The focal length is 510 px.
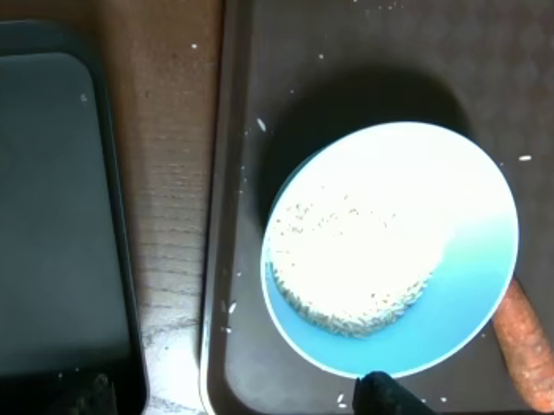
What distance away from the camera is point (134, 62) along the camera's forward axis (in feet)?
0.77

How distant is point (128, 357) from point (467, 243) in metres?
0.18

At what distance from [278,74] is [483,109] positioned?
110 mm

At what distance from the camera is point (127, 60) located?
0.23 metres

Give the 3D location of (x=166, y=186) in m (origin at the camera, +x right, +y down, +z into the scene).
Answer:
(-0.055, -0.010, 0.250)

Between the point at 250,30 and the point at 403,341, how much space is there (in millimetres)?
170

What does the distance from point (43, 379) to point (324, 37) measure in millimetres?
224

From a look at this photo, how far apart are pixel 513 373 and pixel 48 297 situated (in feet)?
0.85

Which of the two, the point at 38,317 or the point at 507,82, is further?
the point at 507,82

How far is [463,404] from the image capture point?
1.048ft

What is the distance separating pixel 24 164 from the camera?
231 mm

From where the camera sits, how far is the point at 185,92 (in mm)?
242

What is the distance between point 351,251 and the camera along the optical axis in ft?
0.87

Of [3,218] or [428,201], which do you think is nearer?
[3,218]

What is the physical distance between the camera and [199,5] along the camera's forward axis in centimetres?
23.4

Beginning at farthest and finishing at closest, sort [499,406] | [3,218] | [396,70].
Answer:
[499,406], [396,70], [3,218]

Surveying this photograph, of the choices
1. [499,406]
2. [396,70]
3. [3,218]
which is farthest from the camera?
[499,406]

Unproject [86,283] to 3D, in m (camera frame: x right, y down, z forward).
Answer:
(-0.097, 0.038, 0.250)

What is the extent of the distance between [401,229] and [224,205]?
0.09 m

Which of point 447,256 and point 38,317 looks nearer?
point 38,317

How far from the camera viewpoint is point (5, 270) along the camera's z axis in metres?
0.24

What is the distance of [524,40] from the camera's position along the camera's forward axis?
0.889ft

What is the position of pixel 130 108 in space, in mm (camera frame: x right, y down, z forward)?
(-70, -47, 237)
